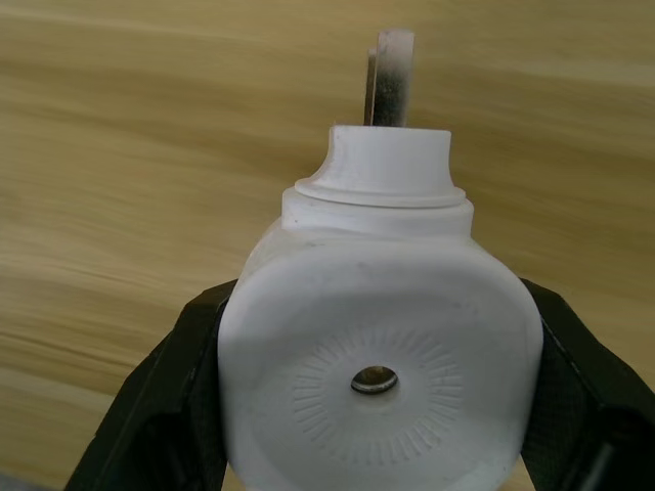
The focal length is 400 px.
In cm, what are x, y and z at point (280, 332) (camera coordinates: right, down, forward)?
(-0.7, 1.4, 6.5)

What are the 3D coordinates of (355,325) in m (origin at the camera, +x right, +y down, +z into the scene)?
(0.005, 0.013, 0.066)

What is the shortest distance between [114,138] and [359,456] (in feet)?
0.444

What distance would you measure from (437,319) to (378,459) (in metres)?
0.030

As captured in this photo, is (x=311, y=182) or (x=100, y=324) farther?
(x=100, y=324)

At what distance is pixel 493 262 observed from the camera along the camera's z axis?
6.6 centimetres

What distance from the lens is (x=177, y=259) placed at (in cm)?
15.8

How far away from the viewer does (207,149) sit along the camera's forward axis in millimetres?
139

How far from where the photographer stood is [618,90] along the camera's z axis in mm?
118

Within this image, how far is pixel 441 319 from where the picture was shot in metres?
0.065

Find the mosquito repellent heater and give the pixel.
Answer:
(379, 378)

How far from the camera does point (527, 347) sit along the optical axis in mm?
68

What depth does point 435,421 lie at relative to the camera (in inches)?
2.87

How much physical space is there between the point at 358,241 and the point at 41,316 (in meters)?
0.181

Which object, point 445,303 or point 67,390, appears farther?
point 67,390

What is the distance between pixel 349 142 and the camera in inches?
2.64

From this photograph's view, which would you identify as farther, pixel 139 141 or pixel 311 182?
pixel 139 141
